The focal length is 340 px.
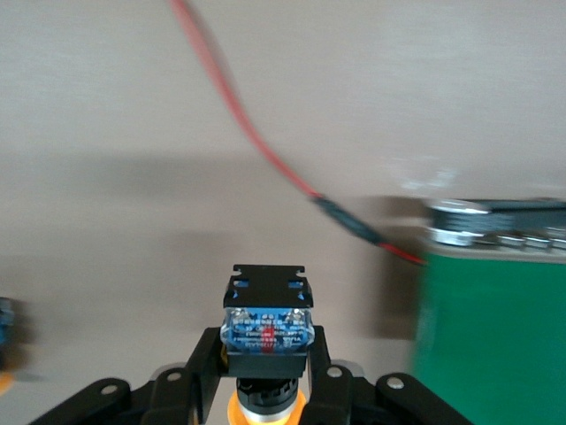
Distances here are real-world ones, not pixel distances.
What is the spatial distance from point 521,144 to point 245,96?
0.192 m

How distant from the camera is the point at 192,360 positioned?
0.422 feet

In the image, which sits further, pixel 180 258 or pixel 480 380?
pixel 180 258

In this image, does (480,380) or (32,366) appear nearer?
(480,380)

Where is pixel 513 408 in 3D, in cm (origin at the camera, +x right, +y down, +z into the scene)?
(13.9, 11.8, 20.8)

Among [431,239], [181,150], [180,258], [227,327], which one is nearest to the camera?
[227,327]

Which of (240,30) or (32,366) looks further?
(32,366)

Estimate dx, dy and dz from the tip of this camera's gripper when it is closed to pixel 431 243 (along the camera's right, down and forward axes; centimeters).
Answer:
(9.3, -4.7, 2.9)

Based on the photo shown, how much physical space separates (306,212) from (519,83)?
0.541 ft

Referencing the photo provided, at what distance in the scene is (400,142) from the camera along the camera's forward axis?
23.6 centimetres

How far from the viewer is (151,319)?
28.2 centimetres

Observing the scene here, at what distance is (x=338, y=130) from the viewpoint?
23.6 centimetres

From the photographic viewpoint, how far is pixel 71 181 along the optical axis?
254 mm

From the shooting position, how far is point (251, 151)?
24.3cm

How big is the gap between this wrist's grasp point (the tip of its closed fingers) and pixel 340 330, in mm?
129

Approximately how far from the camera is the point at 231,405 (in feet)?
0.536

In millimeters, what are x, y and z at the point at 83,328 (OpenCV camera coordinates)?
(-171, 94, 287)

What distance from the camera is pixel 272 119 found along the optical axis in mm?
237

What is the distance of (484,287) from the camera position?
0.623 feet

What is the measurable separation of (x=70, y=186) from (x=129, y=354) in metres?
0.148

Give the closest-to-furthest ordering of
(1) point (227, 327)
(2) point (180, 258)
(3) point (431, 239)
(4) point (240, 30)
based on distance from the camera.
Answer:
(1) point (227, 327) → (3) point (431, 239) → (4) point (240, 30) → (2) point (180, 258)

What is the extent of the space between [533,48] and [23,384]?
47.9 cm

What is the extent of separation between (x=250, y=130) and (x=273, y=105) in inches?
0.91

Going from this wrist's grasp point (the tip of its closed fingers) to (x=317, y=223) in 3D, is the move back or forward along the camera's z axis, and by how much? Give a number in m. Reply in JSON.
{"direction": "forward", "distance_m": 0.090}

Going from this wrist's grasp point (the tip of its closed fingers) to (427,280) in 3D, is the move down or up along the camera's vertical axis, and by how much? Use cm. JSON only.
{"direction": "up", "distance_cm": 2.6}

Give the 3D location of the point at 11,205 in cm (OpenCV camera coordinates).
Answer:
(-21.1, -0.8, 26.1)

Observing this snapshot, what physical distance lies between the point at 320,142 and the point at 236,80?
71 millimetres
